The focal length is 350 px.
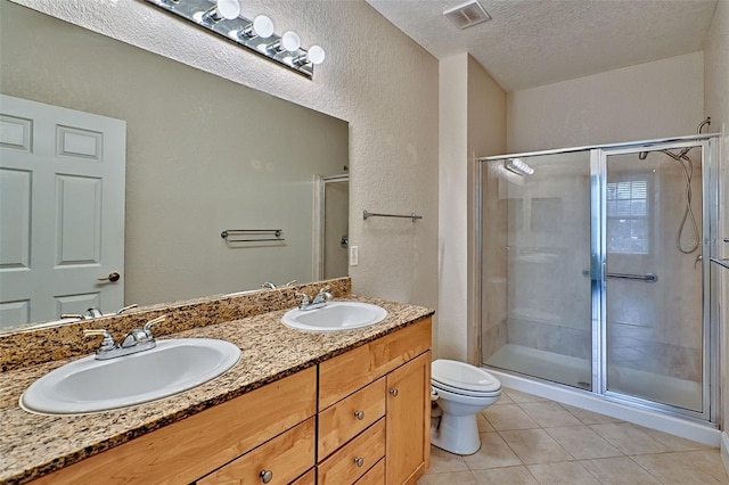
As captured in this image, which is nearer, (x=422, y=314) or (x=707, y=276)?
(x=422, y=314)

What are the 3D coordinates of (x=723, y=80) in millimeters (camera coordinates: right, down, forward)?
(2028, -916, 1951)

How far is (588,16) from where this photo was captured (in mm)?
2168

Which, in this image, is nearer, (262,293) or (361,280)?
(262,293)

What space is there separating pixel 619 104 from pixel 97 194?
3620mm

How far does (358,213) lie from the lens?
1.98 metres

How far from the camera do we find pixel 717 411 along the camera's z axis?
2006 mm

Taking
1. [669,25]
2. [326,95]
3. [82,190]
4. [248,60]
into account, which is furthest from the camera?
[669,25]

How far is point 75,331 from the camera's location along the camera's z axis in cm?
102

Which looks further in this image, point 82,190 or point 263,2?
point 263,2

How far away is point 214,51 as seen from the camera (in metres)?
1.38

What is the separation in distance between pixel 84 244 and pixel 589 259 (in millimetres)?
2968

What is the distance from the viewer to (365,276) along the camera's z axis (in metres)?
2.05

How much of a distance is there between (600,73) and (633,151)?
104 centimetres

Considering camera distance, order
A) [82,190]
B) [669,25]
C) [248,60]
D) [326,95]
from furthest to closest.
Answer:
[669,25] > [326,95] > [248,60] > [82,190]

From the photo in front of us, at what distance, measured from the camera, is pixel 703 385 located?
6.89ft

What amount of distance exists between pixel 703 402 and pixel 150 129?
322 cm

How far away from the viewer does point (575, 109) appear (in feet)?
10.1

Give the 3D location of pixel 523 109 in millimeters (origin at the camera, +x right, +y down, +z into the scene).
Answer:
(1527, -1275, 3322)

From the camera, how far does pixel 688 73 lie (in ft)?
8.60

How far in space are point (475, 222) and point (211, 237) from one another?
210cm

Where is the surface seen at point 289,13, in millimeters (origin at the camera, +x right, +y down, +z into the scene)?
(-350, -1076, 1621)

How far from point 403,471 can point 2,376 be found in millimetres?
1405
